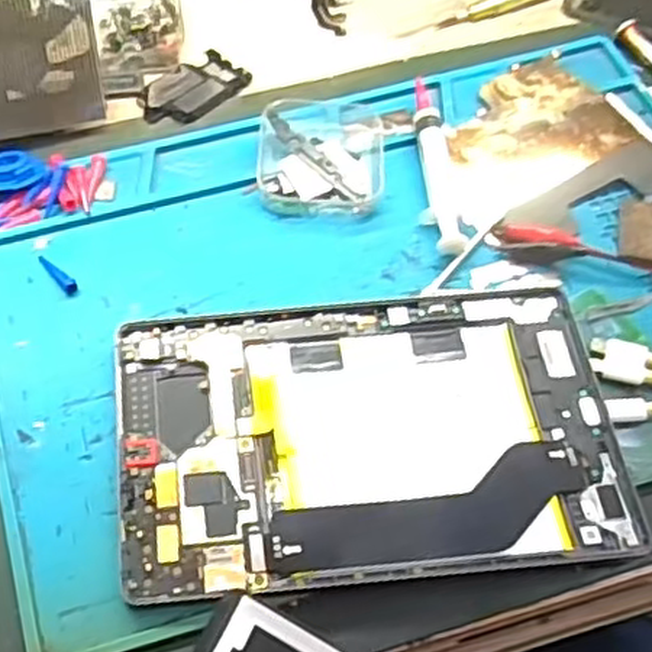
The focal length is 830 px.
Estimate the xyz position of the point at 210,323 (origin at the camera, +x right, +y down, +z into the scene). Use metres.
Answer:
(-0.054, -0.001, 0.376)

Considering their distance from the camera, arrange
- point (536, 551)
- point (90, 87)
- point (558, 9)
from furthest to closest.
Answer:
1. point (558, 9)
2. point (90, 87)
3. point (536, 551)

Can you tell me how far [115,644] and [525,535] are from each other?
0.17 m

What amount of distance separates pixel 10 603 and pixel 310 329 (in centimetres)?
17.2

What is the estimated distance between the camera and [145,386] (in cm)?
35.9

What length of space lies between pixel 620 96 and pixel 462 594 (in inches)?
11.63

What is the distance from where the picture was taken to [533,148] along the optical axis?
451mm

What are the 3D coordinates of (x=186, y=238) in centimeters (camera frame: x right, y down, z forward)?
(-7.1, -4.3, 40.8)

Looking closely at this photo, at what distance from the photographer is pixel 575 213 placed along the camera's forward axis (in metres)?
0.43

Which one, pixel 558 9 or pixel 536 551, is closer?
pixel 536 551

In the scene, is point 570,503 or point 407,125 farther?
point 407,125

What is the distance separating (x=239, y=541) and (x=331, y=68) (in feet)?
0.94

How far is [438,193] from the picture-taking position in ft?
1.39

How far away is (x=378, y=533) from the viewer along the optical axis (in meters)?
0.33

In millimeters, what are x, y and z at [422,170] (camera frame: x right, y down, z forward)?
(48, -79, 436)

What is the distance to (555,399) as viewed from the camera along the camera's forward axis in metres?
0.37

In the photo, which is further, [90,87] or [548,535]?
[90,87]

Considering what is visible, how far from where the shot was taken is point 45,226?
0.40 meters

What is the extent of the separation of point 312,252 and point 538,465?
14.6 cm

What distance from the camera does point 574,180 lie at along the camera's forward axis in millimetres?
443

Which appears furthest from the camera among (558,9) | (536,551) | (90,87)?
(558,9)

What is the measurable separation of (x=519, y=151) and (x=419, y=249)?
84 millimetres

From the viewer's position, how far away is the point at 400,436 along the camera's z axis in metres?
0.35
